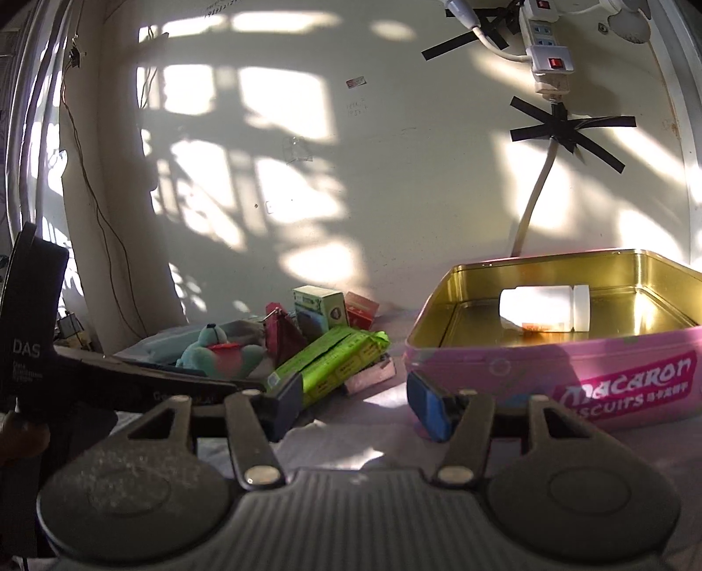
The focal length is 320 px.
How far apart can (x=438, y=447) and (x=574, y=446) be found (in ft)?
0.540

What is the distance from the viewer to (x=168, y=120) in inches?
22.41

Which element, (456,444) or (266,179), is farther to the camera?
(266,179)

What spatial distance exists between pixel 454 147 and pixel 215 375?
45.2 centimetres

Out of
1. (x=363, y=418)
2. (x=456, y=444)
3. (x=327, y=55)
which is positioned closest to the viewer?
(x=456, y=444)

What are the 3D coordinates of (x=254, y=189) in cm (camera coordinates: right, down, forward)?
(-19.6, -20.9, 56.7)

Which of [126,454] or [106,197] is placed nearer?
[126,454]

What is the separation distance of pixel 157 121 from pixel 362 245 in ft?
1.931

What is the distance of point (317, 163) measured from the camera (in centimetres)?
51.5

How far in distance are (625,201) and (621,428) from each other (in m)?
0.414

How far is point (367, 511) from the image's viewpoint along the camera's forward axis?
4.7cm

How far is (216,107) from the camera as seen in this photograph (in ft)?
1.738

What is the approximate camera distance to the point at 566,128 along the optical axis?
37.1 centimetres

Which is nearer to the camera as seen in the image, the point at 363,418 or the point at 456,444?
the point at 456,444

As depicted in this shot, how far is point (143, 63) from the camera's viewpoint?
21.10 inches

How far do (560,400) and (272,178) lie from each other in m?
0.552

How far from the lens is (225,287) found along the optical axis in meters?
0.662

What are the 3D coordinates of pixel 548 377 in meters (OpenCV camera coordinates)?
(0.113, 0.045, 0.169)

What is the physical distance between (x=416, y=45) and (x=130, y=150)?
0.726 m

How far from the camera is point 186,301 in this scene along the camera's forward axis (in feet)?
2.343

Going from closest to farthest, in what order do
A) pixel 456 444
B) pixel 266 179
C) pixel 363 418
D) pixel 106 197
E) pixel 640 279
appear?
pixel 456 444 < pixel 363 418 < pixel 640 279 < pixel 266 179 < pixel 106 197

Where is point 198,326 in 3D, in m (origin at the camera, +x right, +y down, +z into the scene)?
(-0.376, 0.058, 0.698)

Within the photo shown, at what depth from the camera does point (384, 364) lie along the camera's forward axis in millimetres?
311
